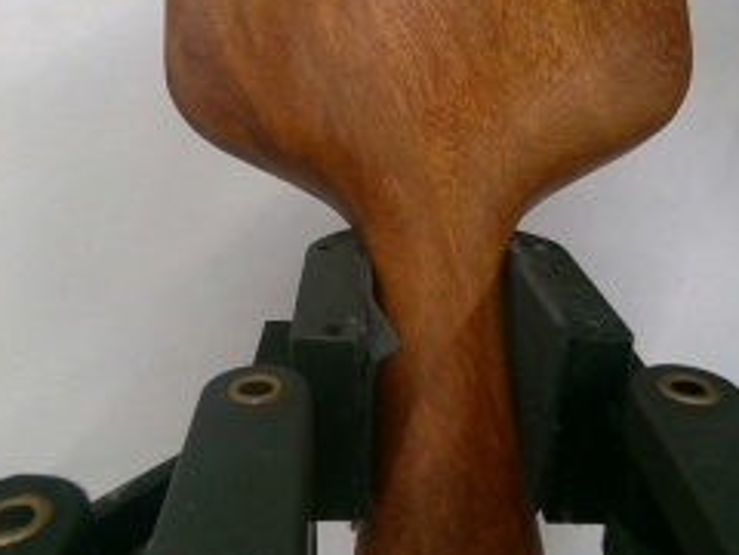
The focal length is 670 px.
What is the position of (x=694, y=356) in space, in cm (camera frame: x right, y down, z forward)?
(8.8, 2.1, 18.1)

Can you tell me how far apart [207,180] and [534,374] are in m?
0.157

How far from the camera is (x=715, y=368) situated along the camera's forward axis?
179mm

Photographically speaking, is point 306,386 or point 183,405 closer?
point 306,386

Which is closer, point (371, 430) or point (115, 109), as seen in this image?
point (371, 430)

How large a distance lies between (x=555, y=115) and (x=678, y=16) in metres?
0.025

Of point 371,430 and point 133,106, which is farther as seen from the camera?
point 133,106

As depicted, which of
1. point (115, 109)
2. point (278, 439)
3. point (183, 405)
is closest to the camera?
point (278, 439)

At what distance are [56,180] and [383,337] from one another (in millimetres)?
165

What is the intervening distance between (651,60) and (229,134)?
5.6 centimetres

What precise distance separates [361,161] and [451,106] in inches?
0.50

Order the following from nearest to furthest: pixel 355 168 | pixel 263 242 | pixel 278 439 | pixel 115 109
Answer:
pixel 278 439, pixel 355 168, pixel 263 242, pixel 115 109

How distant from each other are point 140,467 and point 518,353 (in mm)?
105

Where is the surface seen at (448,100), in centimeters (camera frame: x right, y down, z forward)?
(1.0, -2.2, 8.2)

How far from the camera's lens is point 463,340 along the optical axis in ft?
0.258

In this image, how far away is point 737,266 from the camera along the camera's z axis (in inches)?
7.99

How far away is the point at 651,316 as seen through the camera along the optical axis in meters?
0.189

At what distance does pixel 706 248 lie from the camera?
0.207 metres

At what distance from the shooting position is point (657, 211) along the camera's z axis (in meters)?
0.215

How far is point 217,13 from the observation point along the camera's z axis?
8.8cm

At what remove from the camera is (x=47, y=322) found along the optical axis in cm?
17.3

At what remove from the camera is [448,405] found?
0.254 ft

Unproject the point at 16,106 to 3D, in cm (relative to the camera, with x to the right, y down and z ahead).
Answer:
(-12.1, -5.9, 22.7)
